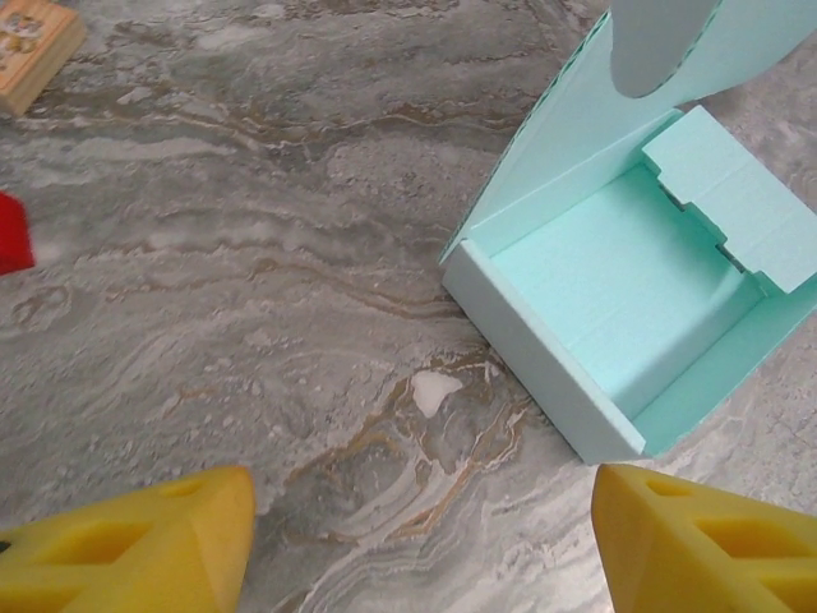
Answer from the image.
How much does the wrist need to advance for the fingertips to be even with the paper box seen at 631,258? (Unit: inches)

6.9 in

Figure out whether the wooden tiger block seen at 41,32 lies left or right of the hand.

Left

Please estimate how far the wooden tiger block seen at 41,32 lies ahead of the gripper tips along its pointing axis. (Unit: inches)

7.7 in

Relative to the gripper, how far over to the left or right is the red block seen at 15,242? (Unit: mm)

162 mm left

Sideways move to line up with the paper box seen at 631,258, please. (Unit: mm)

108 mm right

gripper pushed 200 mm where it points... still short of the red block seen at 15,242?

No

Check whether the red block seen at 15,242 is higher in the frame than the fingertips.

Yes

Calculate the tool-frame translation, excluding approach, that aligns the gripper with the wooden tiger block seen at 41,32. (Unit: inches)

7.0 in left / 3.4 in up

